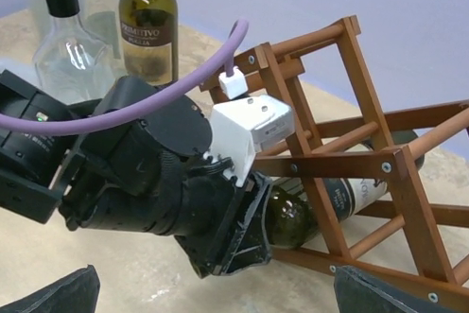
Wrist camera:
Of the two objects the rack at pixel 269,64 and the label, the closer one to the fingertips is the rack.
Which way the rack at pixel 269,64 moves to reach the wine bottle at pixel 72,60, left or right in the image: left.
